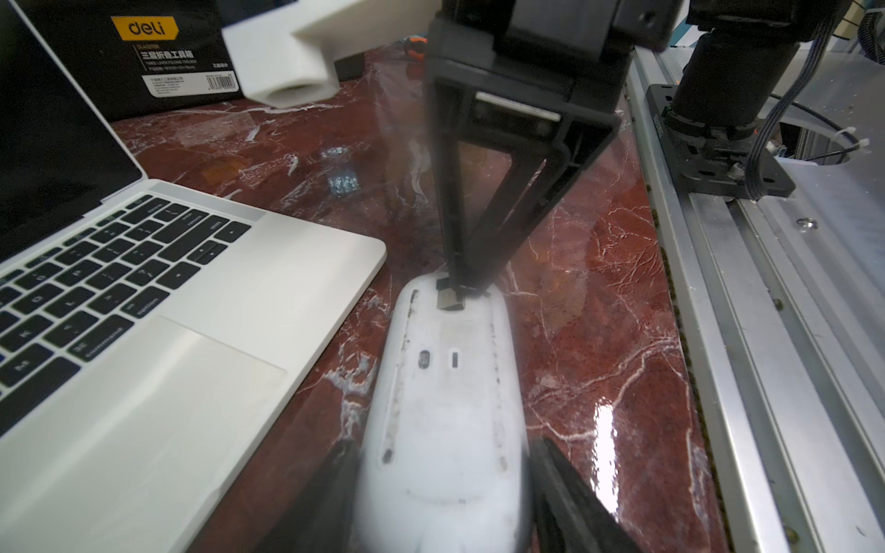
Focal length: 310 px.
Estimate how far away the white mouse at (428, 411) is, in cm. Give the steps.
Real size ≈ 5.0 cm
Opposite edges: (369, 411), (523, 411)
Apparent size = 523 - 369 = 154 px
Distance = focal length * real size / apparent size = 310 * 5.0 / 154 = 10.1 cm
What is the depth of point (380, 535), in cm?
7.7
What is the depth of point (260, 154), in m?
0.284
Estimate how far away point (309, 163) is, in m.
0.270
